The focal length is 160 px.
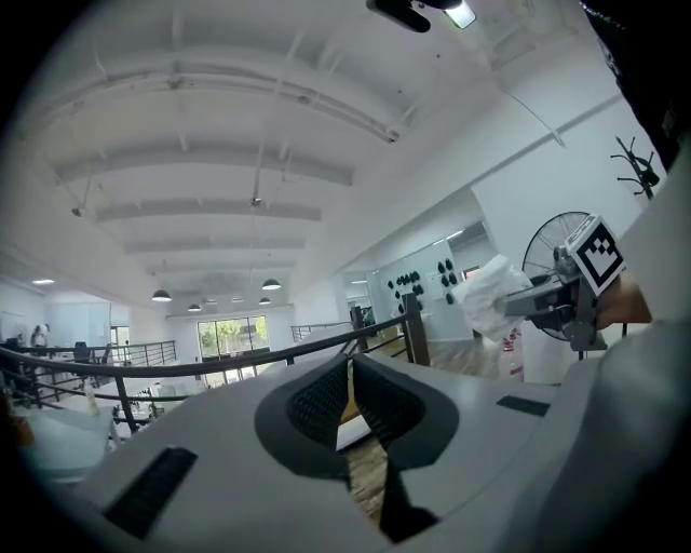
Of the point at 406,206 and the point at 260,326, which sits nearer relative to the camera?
the point at 406,206

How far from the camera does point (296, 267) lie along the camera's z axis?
6.07m

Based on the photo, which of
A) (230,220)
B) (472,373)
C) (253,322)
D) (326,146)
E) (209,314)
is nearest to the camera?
(472,373)

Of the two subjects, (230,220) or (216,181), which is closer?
(216,181)

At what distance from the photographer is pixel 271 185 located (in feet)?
9.00

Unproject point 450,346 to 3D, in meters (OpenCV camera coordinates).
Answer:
(2.196, 1.504, 2.945)

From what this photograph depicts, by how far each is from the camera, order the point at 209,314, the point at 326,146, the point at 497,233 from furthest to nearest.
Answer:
the point at 209,314 → the point at 326,146 → the point at 497,233

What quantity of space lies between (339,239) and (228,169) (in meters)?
2.46

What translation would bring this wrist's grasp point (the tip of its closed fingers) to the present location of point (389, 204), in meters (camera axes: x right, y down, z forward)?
(0.602, -1.060, 2.081)

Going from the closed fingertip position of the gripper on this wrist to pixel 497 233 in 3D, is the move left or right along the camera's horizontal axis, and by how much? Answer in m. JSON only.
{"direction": "right", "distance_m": 1.432}

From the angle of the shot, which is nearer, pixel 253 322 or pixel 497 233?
pixel 497 233

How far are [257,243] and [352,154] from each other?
364.1cm

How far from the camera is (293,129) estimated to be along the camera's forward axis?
1.75m

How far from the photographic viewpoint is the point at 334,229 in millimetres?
3587

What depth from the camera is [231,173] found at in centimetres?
218.5

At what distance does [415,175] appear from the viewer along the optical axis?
5.843 ft

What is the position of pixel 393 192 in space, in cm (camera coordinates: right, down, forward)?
(65.9, -115.5, 210.5)

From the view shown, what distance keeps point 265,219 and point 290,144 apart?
7.074ft

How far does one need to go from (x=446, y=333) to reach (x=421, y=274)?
5.045 feet

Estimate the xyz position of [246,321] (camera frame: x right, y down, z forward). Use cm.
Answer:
(-445.0, 207.4, 649.1)

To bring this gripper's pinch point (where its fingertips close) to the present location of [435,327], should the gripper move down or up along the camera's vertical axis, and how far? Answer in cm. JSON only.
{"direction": "down", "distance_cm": 124.2}

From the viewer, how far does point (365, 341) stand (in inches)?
120.87

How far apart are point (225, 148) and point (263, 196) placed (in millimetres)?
1309

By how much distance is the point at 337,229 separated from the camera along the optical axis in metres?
3.46

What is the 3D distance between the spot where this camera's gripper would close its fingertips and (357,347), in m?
3.23

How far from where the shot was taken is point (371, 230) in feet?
8.32

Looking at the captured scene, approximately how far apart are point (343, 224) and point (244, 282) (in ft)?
17.61
